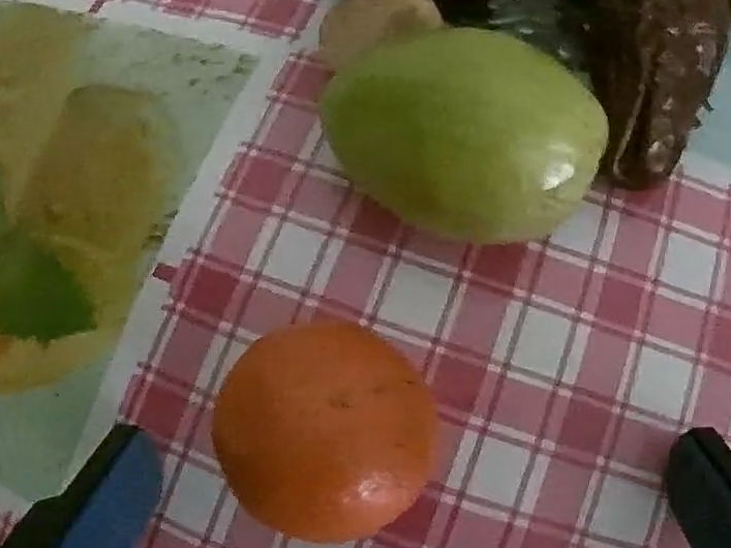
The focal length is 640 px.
Q: If the picture loses rows of pixels from its top, does the small tan fruit at pixel (377, 17) outlast the orange at pixel (326, 430)?
1. yes
2. no
A: 2
Q: Suppose the image is rotated 180 degrees. Which of the orange at pixel (326, 430) or the green fruit at pixel (465, 135) would end up nearer the bottom edge?
1. the green fruit
2. the orange
A: 1
Q: A horizontal line sweeps down the photo from the top edge. Which of the green fruit at pixel (465, 135) or the small tan fruit at pixel (377, 17) does it touch first?
1. the green fruit
2. the small tan fruit
A: 2
Q: A person stands across from the camera looking straight at it. To that person, is the green fruit at pixel (465, 135) on the right or left side of the orange at pixel (326, 430)?
1. left
2. right
A: 1
